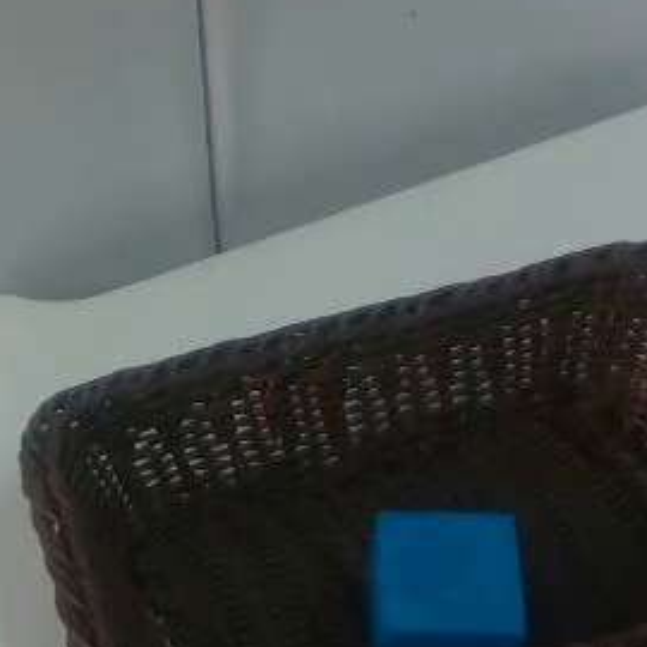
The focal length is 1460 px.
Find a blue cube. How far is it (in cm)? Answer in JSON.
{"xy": [449, 605], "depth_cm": 50.5}
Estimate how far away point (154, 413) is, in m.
0.587
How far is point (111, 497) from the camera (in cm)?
59.0
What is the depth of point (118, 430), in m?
0.585
